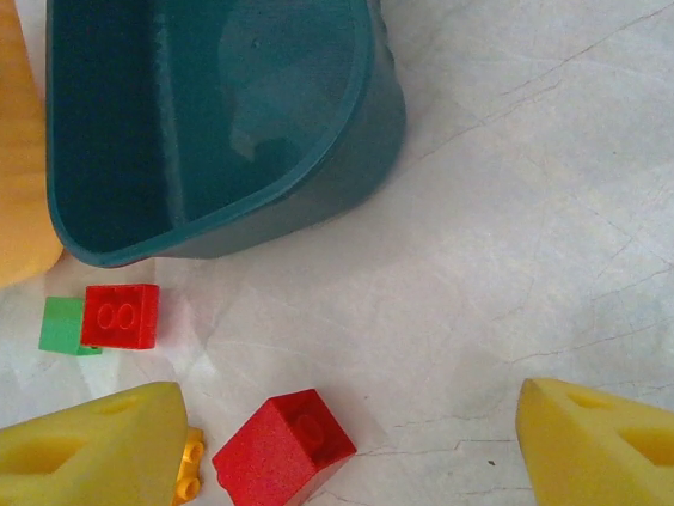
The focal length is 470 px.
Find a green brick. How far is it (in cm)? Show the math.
Location: (59, 328)
Edges: (69, 354), (72, 298)
Size in pixels = √((72 − 69)² + (354 − 298)²) = 56 px
True size ≈ 3.1 cm
Depth = focal length × true size / size in pixels = 470 × 3.1 / 56 = 26.0 cm
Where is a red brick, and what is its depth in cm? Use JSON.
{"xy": [121, 316], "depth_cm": 23.8}
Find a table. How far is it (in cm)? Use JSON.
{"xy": [350, 426], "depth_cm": 19.1}
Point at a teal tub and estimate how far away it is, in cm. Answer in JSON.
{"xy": [204, 95], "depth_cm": 26.3}
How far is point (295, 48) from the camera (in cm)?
23.9
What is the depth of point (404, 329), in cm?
18.7
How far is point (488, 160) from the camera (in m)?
0.18
